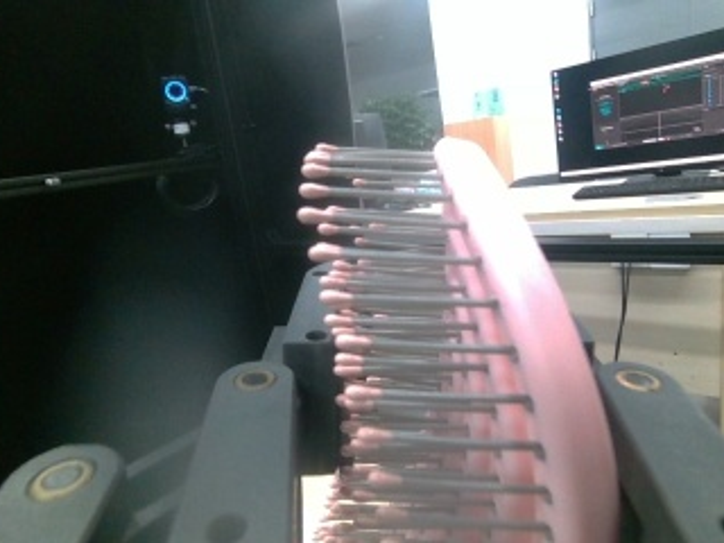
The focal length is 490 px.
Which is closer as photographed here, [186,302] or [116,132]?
[116,132]

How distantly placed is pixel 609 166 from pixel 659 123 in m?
0.181

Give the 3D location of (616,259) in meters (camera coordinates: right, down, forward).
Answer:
(0.473, -0.023, 0.899)

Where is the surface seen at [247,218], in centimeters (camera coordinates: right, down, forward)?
(-33.6, -15.7, 145.8)

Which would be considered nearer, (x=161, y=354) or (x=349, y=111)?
(x=349, y=111)

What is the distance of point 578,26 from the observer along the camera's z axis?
11.619ft

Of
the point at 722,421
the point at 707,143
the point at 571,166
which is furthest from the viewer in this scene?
the point at 571,166

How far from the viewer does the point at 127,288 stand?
1.354 m

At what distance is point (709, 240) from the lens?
0.807 meters

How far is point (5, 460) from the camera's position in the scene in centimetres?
113.6

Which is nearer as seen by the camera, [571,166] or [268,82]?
[268,82]

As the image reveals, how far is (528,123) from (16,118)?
3702mm

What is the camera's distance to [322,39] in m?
1.229

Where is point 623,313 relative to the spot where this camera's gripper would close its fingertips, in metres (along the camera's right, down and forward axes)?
(0.669, 0.103, 1.148)

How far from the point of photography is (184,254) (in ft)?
4.874

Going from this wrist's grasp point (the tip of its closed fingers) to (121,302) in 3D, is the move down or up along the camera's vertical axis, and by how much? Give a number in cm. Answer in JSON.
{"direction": "down", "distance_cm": 7.7}

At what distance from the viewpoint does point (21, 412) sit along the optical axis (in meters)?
1.158

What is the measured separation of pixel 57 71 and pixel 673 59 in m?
1.605

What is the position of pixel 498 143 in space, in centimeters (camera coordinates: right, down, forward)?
(116.5, -108.6, 414.5)

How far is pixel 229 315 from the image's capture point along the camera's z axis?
160.2cm

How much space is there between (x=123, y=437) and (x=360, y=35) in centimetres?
405.1

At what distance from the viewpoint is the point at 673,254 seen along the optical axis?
2.760 feet

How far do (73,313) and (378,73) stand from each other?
3.878 meters

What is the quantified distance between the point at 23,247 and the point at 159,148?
0.450 meters

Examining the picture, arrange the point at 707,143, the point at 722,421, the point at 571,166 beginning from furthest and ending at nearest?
the point at 571,166
the point at 707,143
the point at 722,421

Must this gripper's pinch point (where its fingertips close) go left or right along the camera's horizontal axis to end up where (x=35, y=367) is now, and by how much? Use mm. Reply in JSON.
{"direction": "left", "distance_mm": 788}

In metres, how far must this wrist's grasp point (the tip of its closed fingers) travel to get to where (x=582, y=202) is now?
1.408
